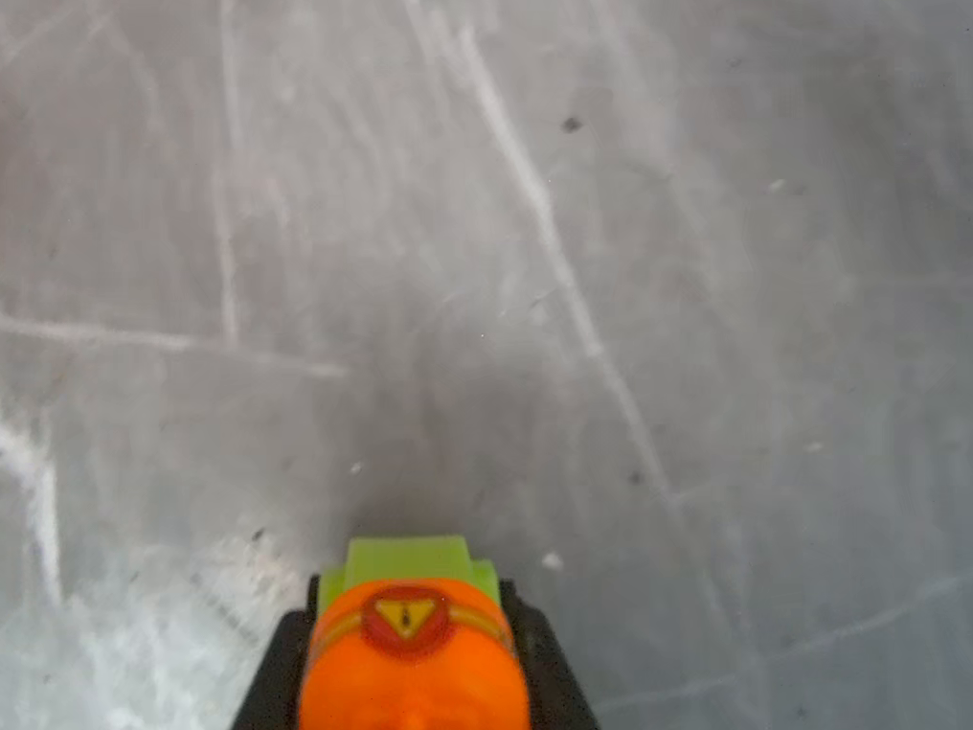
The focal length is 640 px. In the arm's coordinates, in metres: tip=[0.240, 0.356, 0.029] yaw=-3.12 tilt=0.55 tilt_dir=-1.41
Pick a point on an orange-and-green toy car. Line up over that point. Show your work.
Orange-and-green toy car: pixel (412, 714)
Where the gripper would land: (406, 643)
Gap right in the image ≈ 0.003 m
Gap up in the image ≈ 0.007 m, ignoring height (the point only appears below the landing spot because of the viewpoint)
Image right, in the arm's axes = (cos(yaw), sin(yaw)) = (cos(-3.12), sin(-3.12)) = (-1.000, -0.022)
Image up, in the arm's axes = (-sin(yaw), cos(yaw)) = (0.022, -1.000)
Move = gap right * image right + gap up * image up = 0.003 * (-1.000, -0.022) + 0.007 * (0.022, -1.000) = (-0.003, -0.007) m
New position = tip + move = (0.240, 0.356) + (-0.003, -0.007) = (0.237, 0.349) m
Length of the move = sqrt((-0.003)^2 + (-0.007)^2) = 0.008 m
Lined up already (within 0.02 m)? 0.008 < 0.02, so yes
